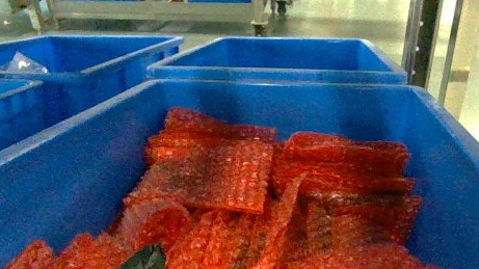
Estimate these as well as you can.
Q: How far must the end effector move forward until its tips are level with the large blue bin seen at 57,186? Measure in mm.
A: Around 200 millimetres
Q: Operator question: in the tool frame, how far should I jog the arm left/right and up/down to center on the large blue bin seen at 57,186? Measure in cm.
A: 19.9 centimetres to the left, 11.4 centimetres down
